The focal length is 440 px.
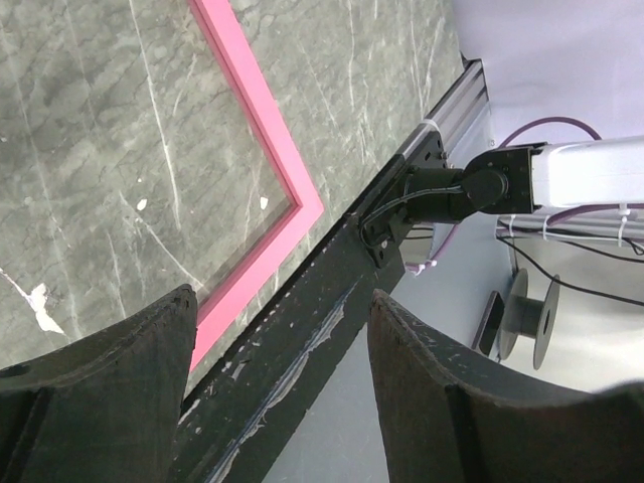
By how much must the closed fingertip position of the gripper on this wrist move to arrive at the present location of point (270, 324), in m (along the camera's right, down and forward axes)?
(-0.031, 0.053, 0.224)

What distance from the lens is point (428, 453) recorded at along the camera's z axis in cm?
7.9

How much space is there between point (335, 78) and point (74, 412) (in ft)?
1.29

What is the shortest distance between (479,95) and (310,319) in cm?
47.3

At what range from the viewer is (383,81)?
0.47 metres

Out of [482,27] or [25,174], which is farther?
[482,27]

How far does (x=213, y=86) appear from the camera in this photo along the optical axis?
0.31 metres

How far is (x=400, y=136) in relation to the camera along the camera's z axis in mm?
514

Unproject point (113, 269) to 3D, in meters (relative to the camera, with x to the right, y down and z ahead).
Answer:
(-0.130, 0.017, 0.262)

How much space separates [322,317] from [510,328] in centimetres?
60.3

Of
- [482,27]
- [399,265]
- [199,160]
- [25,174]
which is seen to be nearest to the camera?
[25,174]

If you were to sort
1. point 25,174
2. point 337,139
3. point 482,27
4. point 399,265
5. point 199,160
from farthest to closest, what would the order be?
point 482,27
point 399,265
point 337,139
point 199,160
point 25,174

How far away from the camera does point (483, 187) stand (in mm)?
430

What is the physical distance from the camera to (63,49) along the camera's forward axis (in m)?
0.23

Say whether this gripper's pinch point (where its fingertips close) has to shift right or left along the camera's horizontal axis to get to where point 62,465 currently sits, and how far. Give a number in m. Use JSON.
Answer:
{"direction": "left", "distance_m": 0.026}

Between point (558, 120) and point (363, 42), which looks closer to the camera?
point (363, 42)

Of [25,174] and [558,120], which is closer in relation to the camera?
[25,174]

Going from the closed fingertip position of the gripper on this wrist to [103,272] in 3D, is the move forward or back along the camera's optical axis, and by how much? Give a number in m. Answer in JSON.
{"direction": "forward", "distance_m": 0.109}

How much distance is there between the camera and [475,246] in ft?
2.38

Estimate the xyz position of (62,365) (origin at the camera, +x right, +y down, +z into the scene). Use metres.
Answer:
(-0.047, 0.023, 0.076)

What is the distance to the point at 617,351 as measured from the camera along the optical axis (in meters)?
0.93

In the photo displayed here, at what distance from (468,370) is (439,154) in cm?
52.7

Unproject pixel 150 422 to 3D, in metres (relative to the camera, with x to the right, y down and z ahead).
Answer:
(-0.040, 0.042, 0.099)

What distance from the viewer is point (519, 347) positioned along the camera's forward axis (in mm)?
950

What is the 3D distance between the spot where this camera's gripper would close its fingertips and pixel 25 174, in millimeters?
169

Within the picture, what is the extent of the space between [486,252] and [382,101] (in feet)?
1.32

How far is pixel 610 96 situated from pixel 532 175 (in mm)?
316
